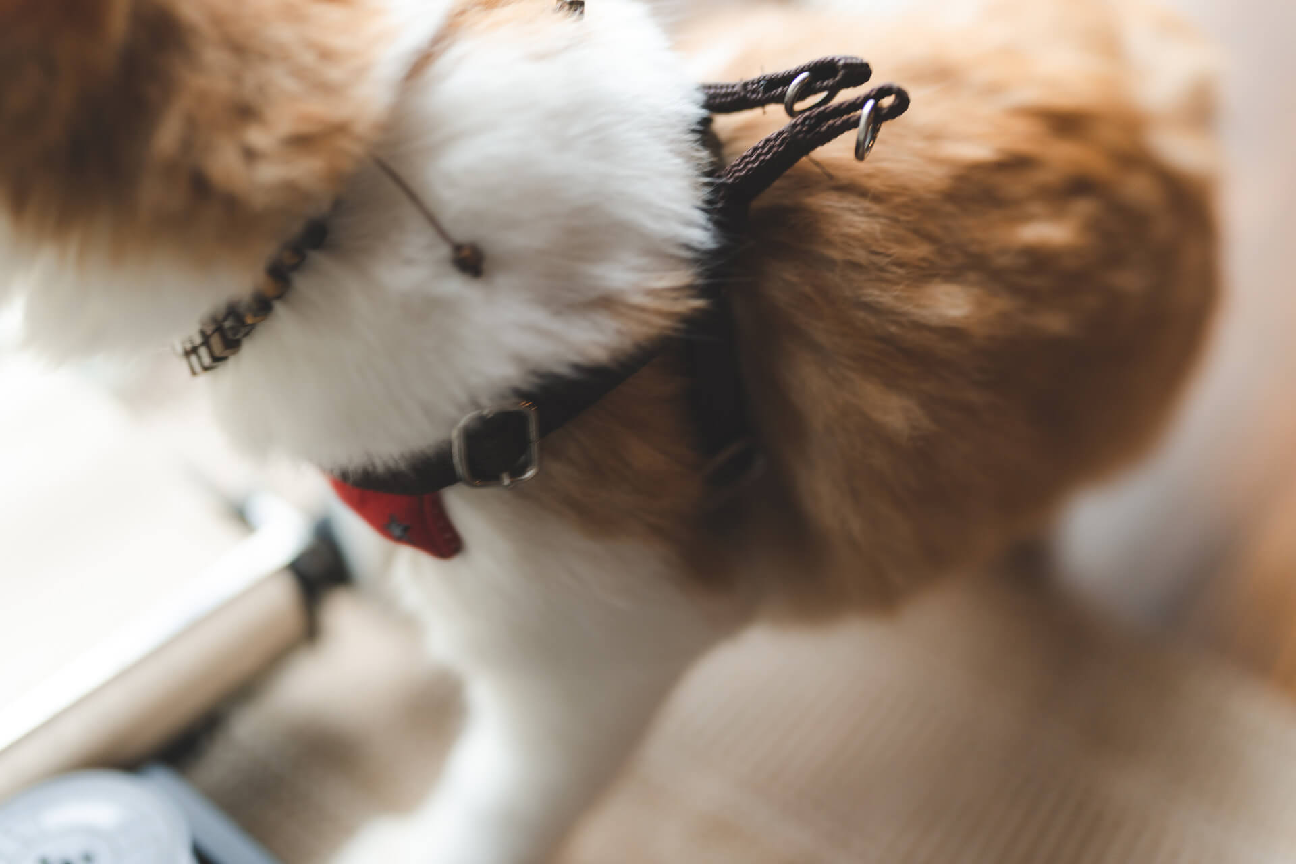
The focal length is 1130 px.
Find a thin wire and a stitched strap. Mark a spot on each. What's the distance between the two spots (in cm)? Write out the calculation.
Thin wire: at (415, 200), depth ≈ 31.2 cm
Stitched strap: at (800, 144), depth ≈ 35.6 cm
Difference in the image plane ≈ 11.5 cm
Depth difference = 35.6 − 31.2 = 4.4 cm
Total distance = √(difference in the image plane² + depth difference²) = √(11.5² + 4.4²) = 12.3 cm
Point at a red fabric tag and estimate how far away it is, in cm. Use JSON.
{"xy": [405, 518], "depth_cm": 37.1}
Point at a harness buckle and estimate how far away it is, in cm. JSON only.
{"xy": [498, 446], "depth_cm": 34.0}
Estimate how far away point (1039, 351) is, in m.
0.43
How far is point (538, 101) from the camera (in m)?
0.32
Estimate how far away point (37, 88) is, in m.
0.27
